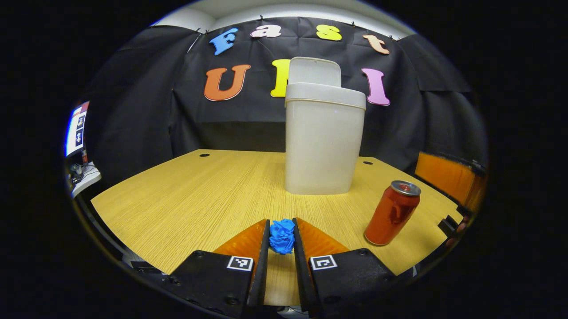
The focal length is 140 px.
Find the distance between the surface at (277, 142) and the camera. (Unit: inches) No need to be exact. Just the number. Answer: 28
When you look at this picture and think about how far things are from the camera, which would you say is nearer, the surface at (394, 187) or the surface at (200, 208)? Answer: surface at (394, 187)
How far away does the surface at (260, 96) sit from the point where this was shot (inches)? No need to be exact. Just the number. Answer: 26
How far from the camera would you say the surface at (187, 88) is (inches)? No need to be exact. Just the number. Answer: 25
How far does the surface at (202, 176) sit from the surface at (277, 142) (inches)? No need to be exact. Just the number. Answer: 17
How far away does the surface at (165, 170) sit from the point where this was shot (inches)? No need to be exact. Just the number. Answer: 16
